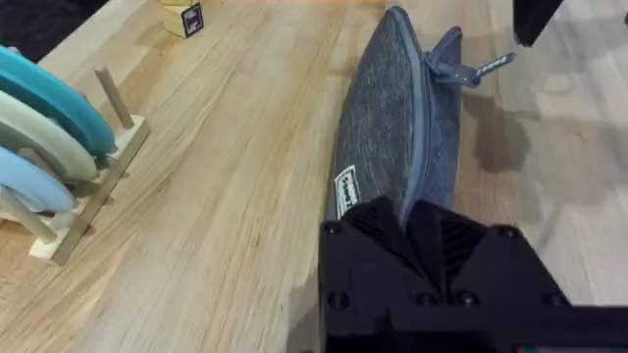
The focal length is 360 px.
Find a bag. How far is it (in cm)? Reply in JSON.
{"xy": [402, 127], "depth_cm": 22.1}
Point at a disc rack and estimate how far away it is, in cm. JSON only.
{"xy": [125, 157], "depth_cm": 27.7}
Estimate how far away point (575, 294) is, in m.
0.25
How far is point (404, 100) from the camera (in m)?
0.22
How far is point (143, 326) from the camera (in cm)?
21.5
